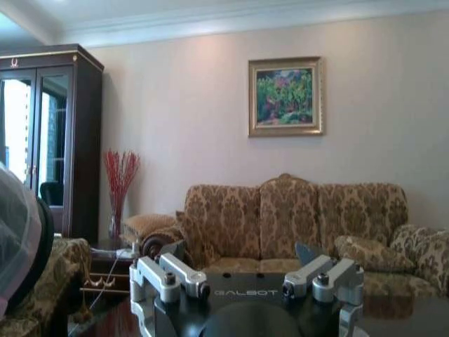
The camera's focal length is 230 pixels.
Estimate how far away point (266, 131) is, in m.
2.489
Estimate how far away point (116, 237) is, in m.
2.441
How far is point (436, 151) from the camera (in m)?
2.215
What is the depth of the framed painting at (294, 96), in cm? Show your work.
Real span ≈ 77.3 cm
Opposite edges: (249, 96), (322, 96)
Span in pixels = 322 − 249 = 73 px
Distance from the camera = focal length × real span / span in pixels = 230 × 77.3 / 73 = 243.5 cm
